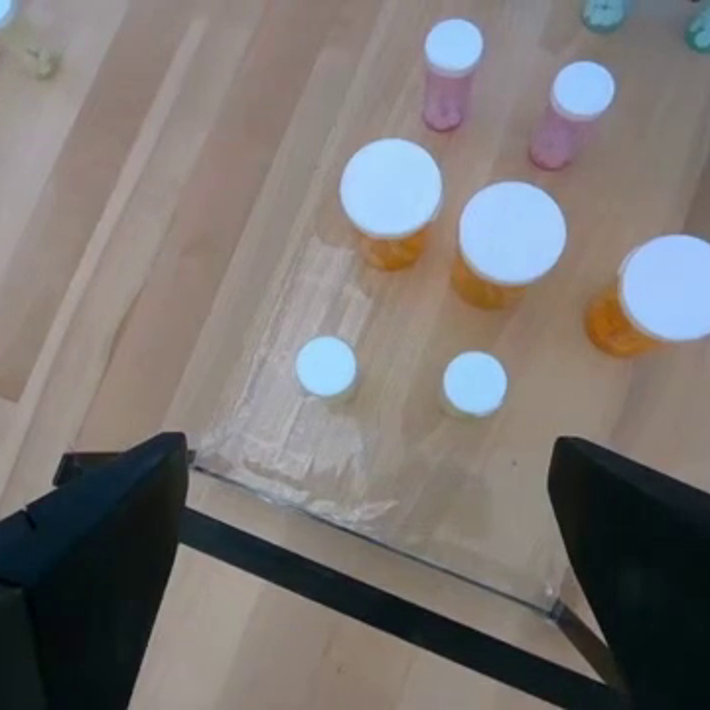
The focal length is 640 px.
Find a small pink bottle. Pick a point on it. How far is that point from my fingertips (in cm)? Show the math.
Where the fingertips would meet: pixel (370, 473), depth ≈ 11.0 cm
Small pink bottle: pixel (584, 87), depth ≈ 28.7 cm
Forward = object depth − fingertip depth = 28.7 − 11.0 = 17.7 cm
Right of the fingertips ≈ 11.4 cm
Down from the fingertips ≈ -14.3 cm
Straight-line distance = √(forward² + right² + down²) = √(17.7² + 11.4² + (-14.3)²) = 25.5 cm
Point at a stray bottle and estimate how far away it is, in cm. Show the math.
Pixel: (391, 178)
Edge pixels: (349, 219), (442, 184)
Apparent span = √((442 − 349)² + (219 − 184)²) = 99 px
Physical span ≈ 4.4 cm
Depth = focal length × physical span / apparent span = 640 × 4.4 / 99 = 28.4 cm
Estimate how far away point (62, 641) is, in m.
0.065
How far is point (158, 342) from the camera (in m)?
0.402
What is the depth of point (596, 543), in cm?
9.2
